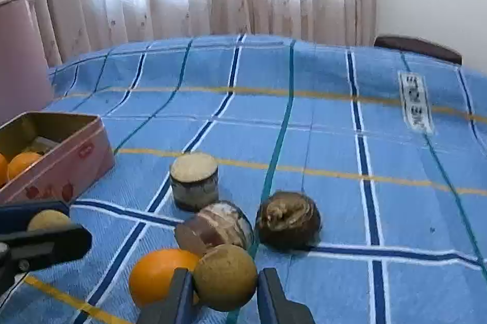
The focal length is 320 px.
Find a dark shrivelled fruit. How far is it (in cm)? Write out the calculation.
Pixel: (288, 219)
Endpoints: (256, 218), (321, 223)
Span in the image = √((321 − 256)² + (223 − 218)²) = 65 px
Actual span ≈ 3.8 cm
Distance = focal length × actual span ÷ span in the image = 320 × 3.8 ÷ 65 = 18.7 cm
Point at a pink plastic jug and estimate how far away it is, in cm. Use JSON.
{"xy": [6, 55], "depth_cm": 38.2}
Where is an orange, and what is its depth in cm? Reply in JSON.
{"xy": [148, 281], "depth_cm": 13.9}
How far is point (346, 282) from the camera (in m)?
0.156
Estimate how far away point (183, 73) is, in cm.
41.9
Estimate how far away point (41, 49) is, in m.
0.455
